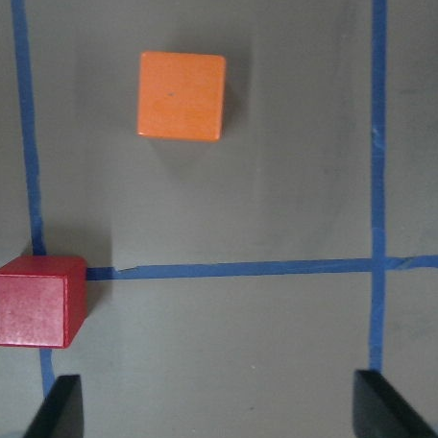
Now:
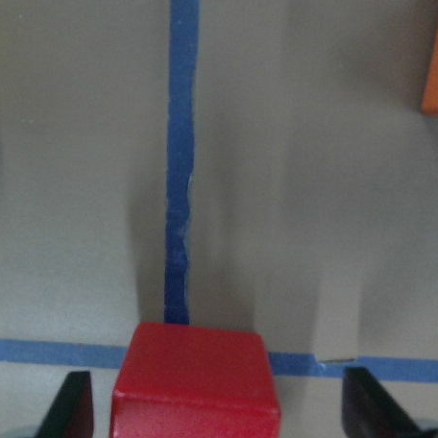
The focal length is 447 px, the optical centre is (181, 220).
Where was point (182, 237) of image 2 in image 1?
[37, 208]
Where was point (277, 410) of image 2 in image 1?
[67, 277]
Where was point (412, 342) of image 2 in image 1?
[163, 255]
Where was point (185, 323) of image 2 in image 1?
[44, 254]
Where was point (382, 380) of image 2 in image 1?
[151, 278]
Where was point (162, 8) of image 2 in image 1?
[15, 94]
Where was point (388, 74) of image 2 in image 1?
[127, 119]
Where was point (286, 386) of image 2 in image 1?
[102, 285]
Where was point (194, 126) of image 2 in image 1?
[37, 151]
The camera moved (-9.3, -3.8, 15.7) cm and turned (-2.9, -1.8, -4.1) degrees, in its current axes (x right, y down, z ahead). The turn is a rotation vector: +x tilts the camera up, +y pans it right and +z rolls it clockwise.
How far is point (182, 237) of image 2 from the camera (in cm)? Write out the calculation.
Match in image 1: (37, 208)
Lens distortion: small
Corrected for the turn = (37, 208) rotated by (2.9, 1.8, 4.1) degrees = (54, 176)
Parallax in x = 54 - 182 = -128 px
Pixels from centre = 54 - 181 = -127 px
Depth = (focal length * move right - pixels from centre * move ahead) / parallax = (447 * (-9.3) - (-127) * 15.7) / (-128) = (-4157.1 - (-1993.9)) / (-128) = -2163.2 / (-128) = 16.9 cm
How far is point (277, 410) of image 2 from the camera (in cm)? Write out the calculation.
Match in image 1: (67, 277)
Lens distortion: small
Corrected for the turn = (67, 277) rotated by (2.9, 1.8, 4.1) degrees = (79, 246)
Parallax in x = 79 - 277 = -198 px
Pixels from centre = 79 - 181 = -102 px
Depth = (focal length * move right - pixels from centre * move ahead) / parallax = (447 * (-9.3) - (-102) * 15.7) / (-198) = (-4157.1 - (-1601.4)) / (-198) = -2555.7 / (-198) = 12.9 cm
